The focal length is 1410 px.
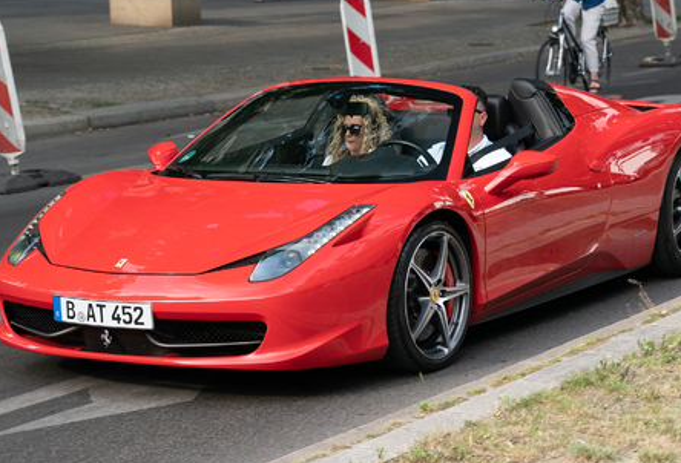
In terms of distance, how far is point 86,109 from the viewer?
50.2 ft

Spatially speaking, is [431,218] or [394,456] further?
[431,218]

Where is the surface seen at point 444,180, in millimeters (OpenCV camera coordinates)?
(434, -216, 5901)

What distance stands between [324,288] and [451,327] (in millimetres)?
825

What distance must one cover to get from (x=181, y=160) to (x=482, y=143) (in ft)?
4.59

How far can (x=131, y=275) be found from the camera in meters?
5.35

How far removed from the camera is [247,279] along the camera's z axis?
5225 mm

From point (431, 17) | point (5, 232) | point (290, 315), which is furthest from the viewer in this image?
point (431, 17)

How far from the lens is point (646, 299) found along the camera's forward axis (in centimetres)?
671

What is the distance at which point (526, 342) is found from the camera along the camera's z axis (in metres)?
6.29

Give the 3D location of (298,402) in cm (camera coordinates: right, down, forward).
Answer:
(-16, 66, 545)

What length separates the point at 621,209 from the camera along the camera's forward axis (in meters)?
6.80

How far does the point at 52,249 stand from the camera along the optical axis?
5719 millimetres

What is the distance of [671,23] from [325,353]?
14941 millimetres

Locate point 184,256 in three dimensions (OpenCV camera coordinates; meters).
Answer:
(-0.59, 0.10, 5.37)

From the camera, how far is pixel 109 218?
19.2 feet

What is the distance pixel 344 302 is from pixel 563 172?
1.62 m

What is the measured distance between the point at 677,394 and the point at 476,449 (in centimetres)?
89

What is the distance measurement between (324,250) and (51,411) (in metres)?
1.22

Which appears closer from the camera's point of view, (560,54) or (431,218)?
(431,218)

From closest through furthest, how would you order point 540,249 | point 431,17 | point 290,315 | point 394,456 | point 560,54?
point 394,456, point 290,315, point 540,249, point 560,54, point 431,17

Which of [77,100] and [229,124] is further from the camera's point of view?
[77,100]

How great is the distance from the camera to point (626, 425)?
445cm
